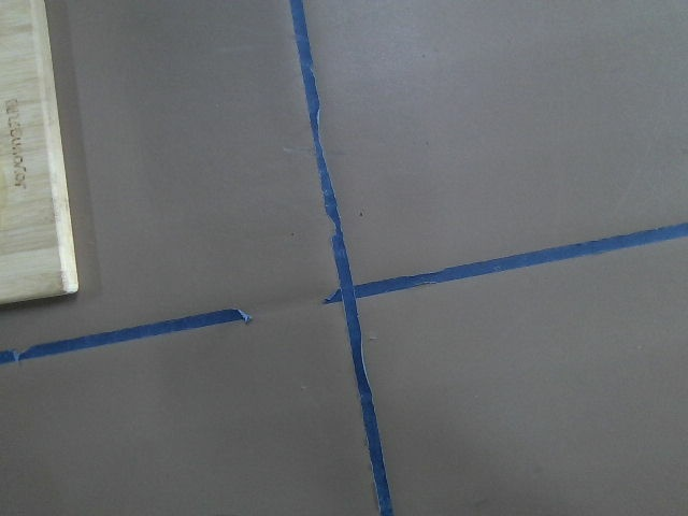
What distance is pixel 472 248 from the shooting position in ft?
1.232

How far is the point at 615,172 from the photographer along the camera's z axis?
37.0 cm

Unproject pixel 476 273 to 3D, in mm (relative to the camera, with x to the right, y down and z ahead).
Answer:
(99, 13, 375)

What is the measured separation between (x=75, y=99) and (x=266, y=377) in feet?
0.887

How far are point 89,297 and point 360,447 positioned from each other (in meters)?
0.242

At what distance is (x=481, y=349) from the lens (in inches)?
14.69

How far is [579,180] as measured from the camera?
1.220 ft

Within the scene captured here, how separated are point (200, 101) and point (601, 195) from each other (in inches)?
12.43

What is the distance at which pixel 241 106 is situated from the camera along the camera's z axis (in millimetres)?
390

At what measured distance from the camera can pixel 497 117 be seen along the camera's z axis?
0.377 meters

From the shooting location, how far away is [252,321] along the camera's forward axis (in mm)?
385

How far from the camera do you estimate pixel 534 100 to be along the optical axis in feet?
1.233

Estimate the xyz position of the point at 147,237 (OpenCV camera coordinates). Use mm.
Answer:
(-156, -15, 392)

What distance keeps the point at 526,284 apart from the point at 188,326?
260mm

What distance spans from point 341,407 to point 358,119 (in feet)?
0.727

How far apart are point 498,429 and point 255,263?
8.74 inches

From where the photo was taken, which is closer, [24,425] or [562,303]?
[562,303]

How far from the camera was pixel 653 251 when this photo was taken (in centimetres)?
36.7

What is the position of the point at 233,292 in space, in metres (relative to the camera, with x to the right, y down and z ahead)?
(-0.087, 0.028, 0.386)
